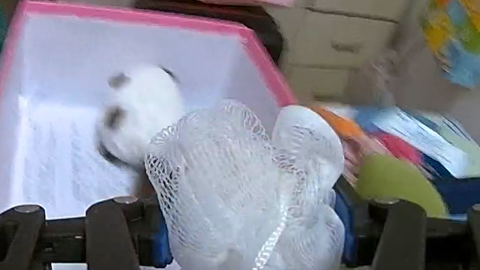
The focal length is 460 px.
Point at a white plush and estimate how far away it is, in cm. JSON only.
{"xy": [143, 105], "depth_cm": 34.4}
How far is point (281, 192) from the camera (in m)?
0.113
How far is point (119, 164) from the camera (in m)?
0.364
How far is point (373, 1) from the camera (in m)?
1.332
